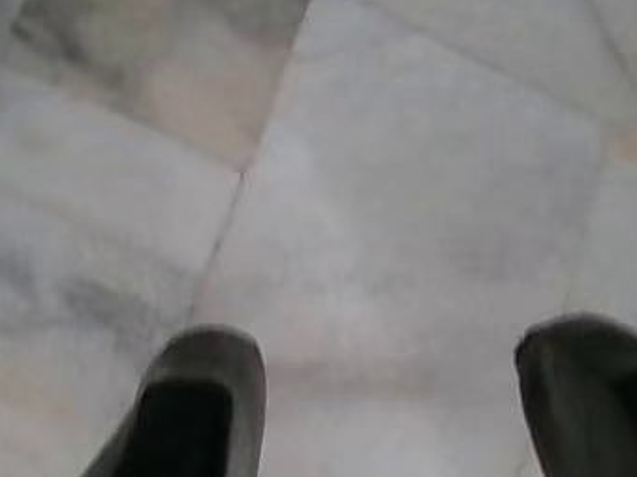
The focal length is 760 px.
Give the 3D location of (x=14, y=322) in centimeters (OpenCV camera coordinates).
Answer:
(-30.0, 8.2, 72.9)

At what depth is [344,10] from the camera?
832 millimetres

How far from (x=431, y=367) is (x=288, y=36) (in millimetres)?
380

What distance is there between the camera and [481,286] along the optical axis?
0.723 metres

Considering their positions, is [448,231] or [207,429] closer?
[207,429]

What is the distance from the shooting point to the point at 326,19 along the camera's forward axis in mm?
830

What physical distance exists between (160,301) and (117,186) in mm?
133

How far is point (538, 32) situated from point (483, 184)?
0.183 metres

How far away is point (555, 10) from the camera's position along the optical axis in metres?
0.828

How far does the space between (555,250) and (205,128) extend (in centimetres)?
36.8

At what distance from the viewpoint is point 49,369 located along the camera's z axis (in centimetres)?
71.1

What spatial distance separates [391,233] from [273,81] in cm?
20.7

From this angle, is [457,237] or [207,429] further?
[457,237]

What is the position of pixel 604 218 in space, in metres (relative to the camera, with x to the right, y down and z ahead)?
(0.273, -0.018, 0.744)

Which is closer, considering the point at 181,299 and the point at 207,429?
the point at 207,429

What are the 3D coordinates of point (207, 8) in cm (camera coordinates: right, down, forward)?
(-12.1, -24.8, 84.5)

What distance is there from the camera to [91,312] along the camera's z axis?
728mm

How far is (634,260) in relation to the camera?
0.730 metres

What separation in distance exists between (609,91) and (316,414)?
43.9 cm

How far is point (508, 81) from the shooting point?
2.615 ft

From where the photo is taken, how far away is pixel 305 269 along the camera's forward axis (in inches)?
28.90
